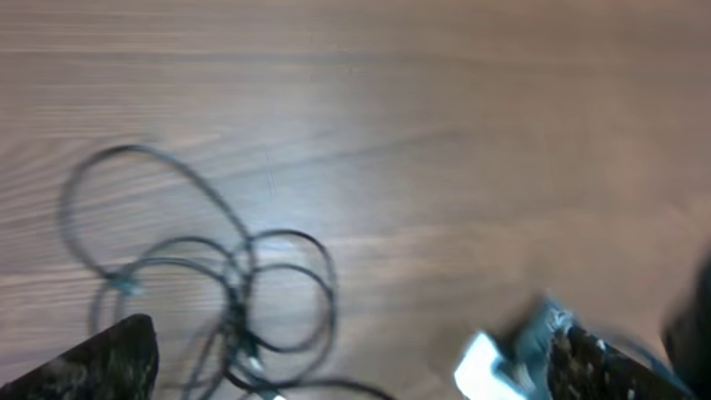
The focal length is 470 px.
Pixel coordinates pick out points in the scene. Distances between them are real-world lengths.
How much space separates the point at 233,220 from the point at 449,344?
277mm

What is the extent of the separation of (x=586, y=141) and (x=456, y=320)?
1.027ft

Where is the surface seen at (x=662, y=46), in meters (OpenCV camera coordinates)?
(0.483, -0.241, 0.713)

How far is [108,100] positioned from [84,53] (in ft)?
0.177

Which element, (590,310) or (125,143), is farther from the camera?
(590,310)

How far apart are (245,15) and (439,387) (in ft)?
1.547

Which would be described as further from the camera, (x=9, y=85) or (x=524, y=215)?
(x=524, y=215)

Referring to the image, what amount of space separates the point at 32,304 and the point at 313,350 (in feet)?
0.862

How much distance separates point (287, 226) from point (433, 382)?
236 millimetres

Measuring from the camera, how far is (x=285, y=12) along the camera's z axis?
0.538 meters

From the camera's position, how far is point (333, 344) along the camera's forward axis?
1.632ft

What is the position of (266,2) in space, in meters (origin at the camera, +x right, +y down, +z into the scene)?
(-0.103, -0.230, 0.533)

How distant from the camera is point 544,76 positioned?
635 millimetres

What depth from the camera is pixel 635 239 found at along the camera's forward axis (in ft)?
2.088

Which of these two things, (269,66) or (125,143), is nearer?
(125,143)

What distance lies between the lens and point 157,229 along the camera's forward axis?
0.464 m

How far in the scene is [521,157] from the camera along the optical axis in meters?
0.602

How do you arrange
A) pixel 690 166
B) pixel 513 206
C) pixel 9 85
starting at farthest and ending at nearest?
pixel 690 166 → pixel 513 206 → pixel 9 85

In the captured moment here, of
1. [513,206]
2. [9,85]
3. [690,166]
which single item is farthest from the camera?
[690,166]

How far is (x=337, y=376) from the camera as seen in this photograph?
19.47 inches

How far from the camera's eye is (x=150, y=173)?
469 millimetres

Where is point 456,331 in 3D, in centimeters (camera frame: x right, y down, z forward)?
(11.6, 15.0, 54.1)

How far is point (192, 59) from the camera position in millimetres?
498
